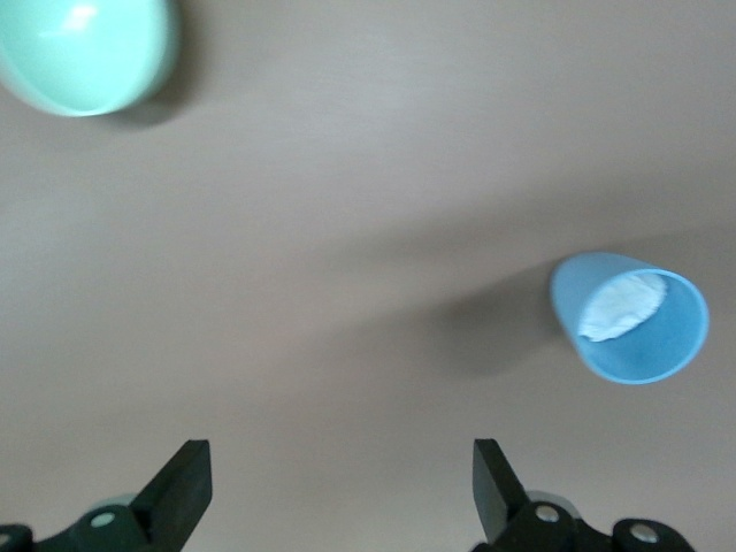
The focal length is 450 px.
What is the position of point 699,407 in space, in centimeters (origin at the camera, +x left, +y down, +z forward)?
(-29.4, 11.4, 39.5)

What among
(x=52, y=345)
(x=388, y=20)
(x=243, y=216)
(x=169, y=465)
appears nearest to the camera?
(x=169, y=465)

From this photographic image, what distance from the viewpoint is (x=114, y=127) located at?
0.37m

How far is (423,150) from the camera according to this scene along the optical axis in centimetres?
35.5

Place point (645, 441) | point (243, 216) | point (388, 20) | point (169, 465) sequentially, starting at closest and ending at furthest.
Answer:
1. point (169, 465)
2. point (388, 20)
3. point (243, 216)
4. point (645, 441)

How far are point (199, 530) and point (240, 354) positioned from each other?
0.23 metres

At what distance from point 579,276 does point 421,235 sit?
126 mm

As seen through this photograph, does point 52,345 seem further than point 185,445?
Yes

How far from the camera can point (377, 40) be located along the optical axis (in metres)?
0.34

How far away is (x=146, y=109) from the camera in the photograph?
0.36m

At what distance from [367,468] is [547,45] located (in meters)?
0.41

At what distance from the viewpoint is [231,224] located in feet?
1.27

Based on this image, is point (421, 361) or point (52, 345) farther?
point (52, 345)

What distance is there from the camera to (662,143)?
336 mm

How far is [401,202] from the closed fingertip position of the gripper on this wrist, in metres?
0.24

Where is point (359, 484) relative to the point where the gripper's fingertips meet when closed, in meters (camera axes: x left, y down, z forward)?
(0.002, 0.147, 0.291)

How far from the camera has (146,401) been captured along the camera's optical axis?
451mm

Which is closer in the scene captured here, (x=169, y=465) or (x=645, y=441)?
(x=169, y=465)

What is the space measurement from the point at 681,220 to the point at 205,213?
0.39 meters

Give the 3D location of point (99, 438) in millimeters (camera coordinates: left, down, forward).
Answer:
(290, 168, 471)

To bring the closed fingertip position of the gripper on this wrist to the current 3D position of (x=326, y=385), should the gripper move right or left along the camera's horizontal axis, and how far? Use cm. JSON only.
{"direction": "left", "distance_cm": 3.3}

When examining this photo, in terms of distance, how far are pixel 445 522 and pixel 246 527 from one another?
0.711ft

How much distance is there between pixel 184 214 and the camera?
0.39 meters

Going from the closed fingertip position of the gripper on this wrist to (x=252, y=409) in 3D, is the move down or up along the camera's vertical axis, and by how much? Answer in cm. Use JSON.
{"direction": "down", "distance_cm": 6.6}

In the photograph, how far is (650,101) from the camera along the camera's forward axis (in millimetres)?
329

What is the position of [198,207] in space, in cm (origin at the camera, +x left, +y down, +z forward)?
(15.0, -6.4, 38.6)

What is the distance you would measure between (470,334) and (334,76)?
24.2cm
